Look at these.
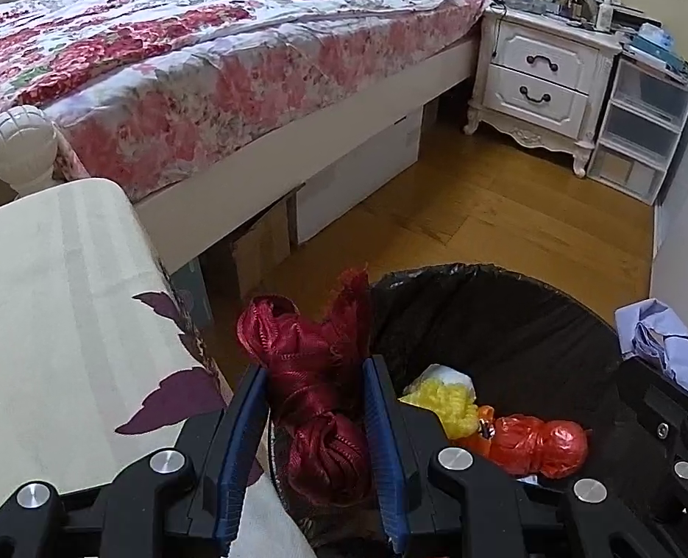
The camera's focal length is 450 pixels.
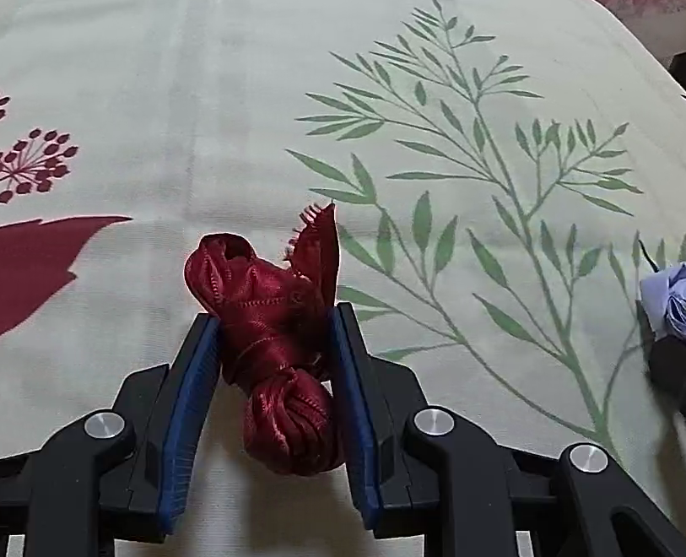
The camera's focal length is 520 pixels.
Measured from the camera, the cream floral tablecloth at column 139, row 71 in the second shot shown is 22 centimeters away.
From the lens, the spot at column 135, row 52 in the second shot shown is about 23 centimeters away.
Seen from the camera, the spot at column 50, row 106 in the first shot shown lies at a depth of 47 centimeters.
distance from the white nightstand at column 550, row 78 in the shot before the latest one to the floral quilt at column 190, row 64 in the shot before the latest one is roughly 137 centimeters
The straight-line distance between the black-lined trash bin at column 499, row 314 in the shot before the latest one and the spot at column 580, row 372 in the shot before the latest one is 8 centimeters.
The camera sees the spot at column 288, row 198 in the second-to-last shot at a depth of 107 centimeters.
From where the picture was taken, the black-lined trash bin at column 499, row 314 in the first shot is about 35 centimeters away.
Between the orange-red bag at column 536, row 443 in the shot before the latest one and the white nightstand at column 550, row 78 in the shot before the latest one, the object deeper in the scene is the white nightstand.
